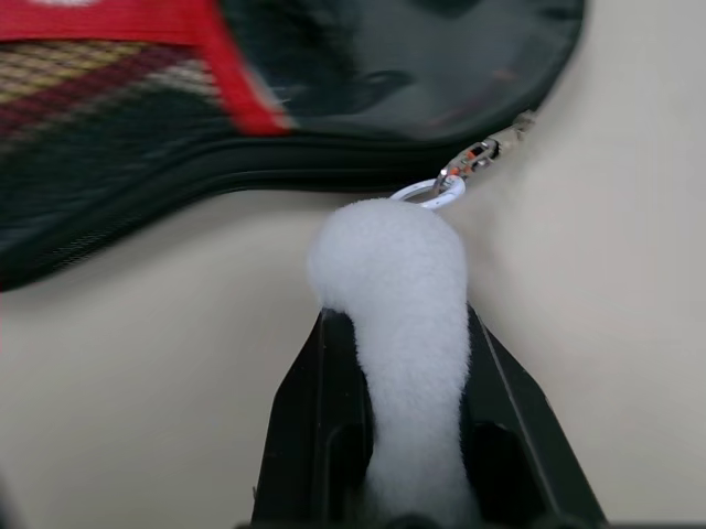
distance from camera to the point at [391, 430]?
A) 165 mm
B) 272 mm
C) 61 mm
D) 100 mm
Answer: C) 61 mm
Along the viewing direction, how far away is the point at [57, 261]?
A) 81 mm
B) 119 mm
Answer: B) 119 mm
What's the distance to the point at [493, 357] from the camera position?
A) 68 mm
B) 118 mm
Answer: A) 68 mm
Please verify whether the lens is less than 100 mm from the point at [376, 431].
A) Yes
B) No
Answer: A) Yes
What distance separates the point at [62, 250] from the camera?
A) 245 mm
B) 170 mm
C) 354 mm
D) 117 mm
Answer: D) 117 mm
From where this photo was taken, how far away is the point at [471, 396]?
A) 19 mm
B) 41 mm
C) 28 mm
D) 61 mm
Answer: D) 61 mm
